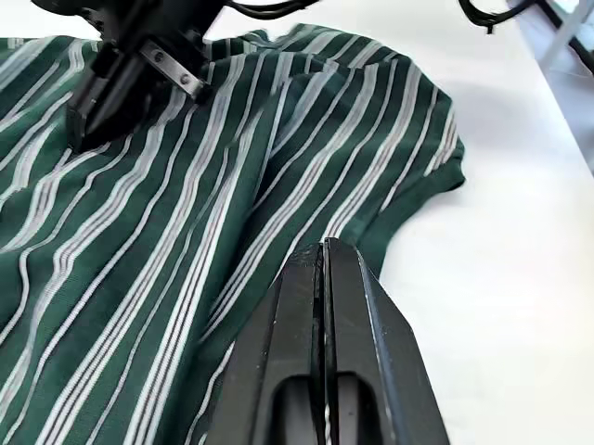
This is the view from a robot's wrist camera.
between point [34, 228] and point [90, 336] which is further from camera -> Point [34, 228].
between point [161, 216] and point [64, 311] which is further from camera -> Point [161, 216].
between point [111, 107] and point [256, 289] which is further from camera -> Point [111, 107].
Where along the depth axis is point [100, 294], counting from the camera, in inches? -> ~5.8 in.
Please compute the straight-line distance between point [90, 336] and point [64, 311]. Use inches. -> ~0.7 in.
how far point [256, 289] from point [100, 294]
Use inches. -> ~3.2 in.
